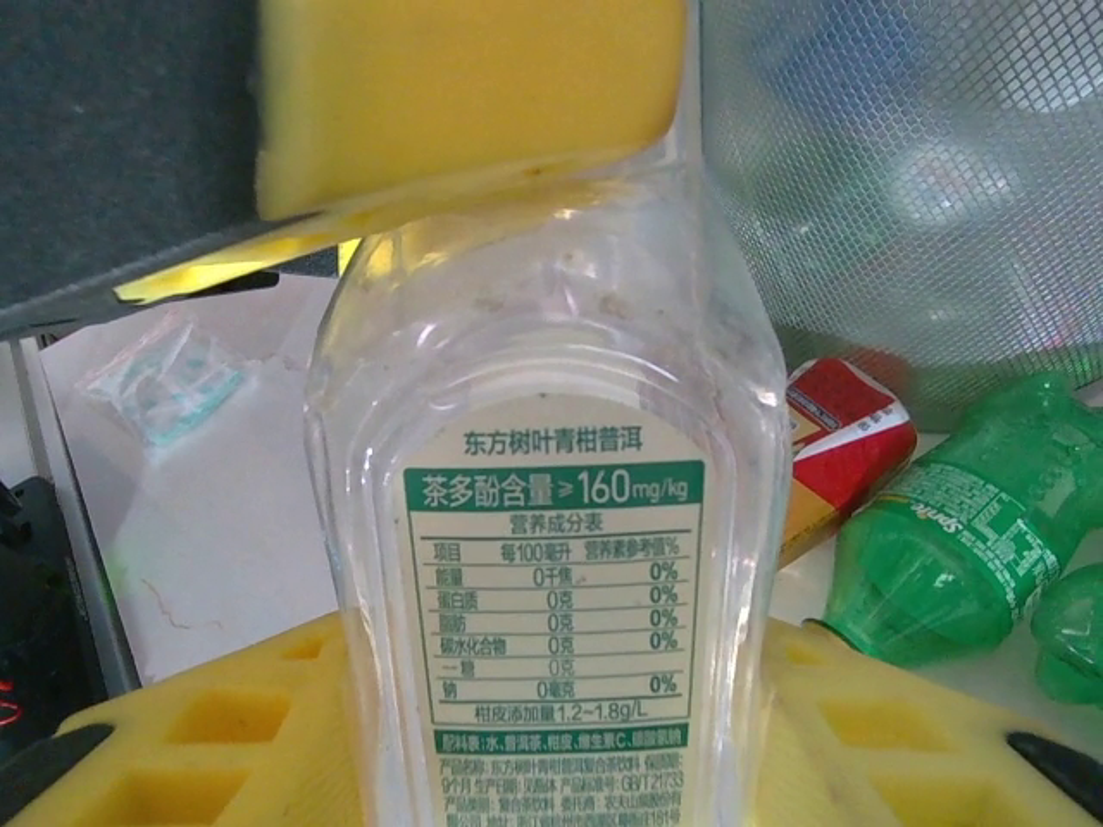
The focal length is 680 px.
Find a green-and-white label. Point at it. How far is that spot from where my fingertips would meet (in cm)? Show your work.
Where the fingertips would meet: pixel (557, 655), depth ≈ 9.4 cm
Green-and-white label: pixel (554, 509), depth ≈ 6.7 cm
Forward = object depth - fingertip depth = 6.7 - 9.4 = -2.7 cm
Right of the fingertips ≈ -0.1 cm
Down from the fingertips ≈ -2.4 cm
Total distance = √(forward² + right² + down²) = √((-2.7)² + (-0.1)² + (-2.4)²) = 3.6 cm
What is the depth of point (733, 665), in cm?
7.2
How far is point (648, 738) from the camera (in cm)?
7.2
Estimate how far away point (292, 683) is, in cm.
7.2
